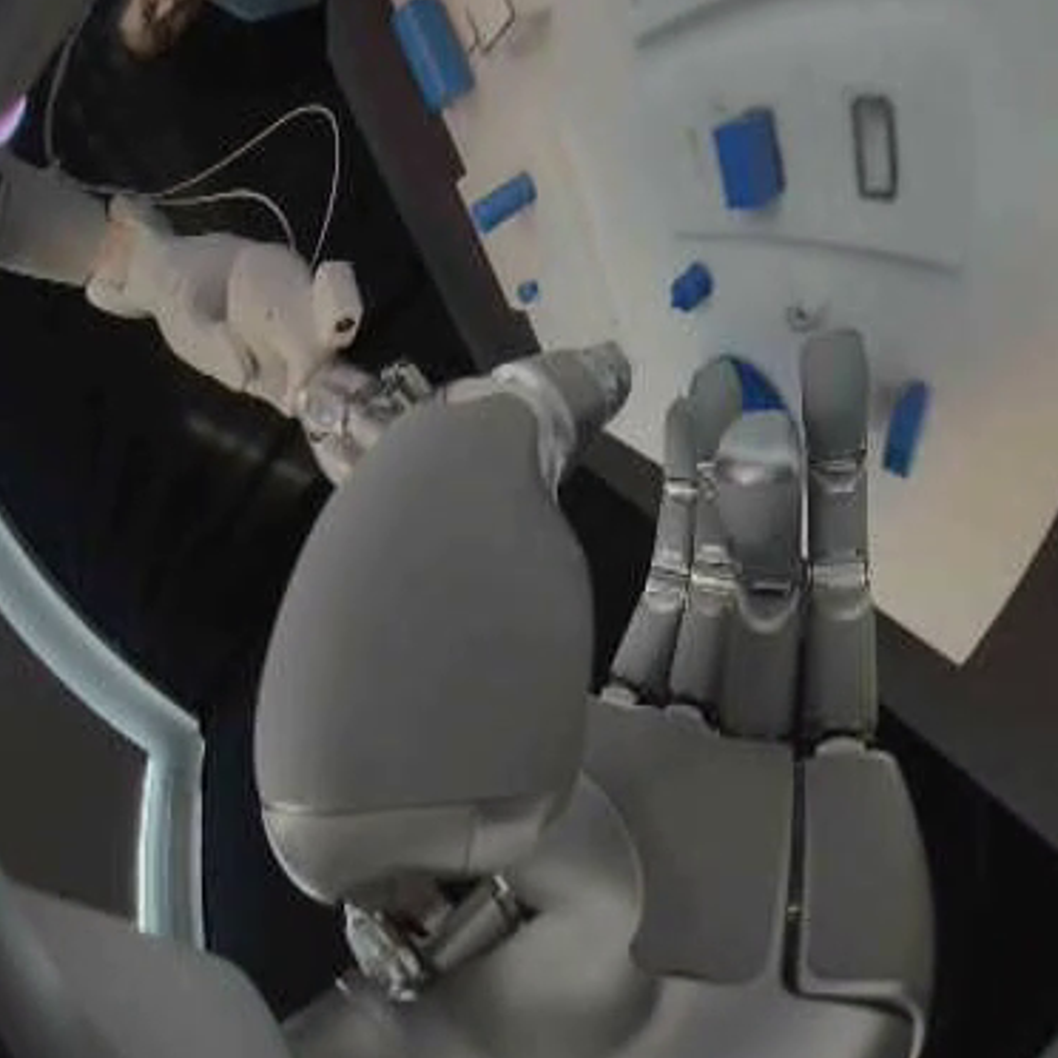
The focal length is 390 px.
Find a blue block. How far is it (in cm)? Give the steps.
Location: (746, 149)
Edges: (742, 116), (757, 209)
Apparent size = √((757 − 742)² + (209 − 116)²) = 94 px
Physical size ≈ 2.3 cm
Distance from the camera = focal length × physical size / apparent size = 390 × 2.3 / 94 = 9.5 cm
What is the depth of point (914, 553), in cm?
14.2
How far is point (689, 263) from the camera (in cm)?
16.6
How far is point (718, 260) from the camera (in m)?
0.152
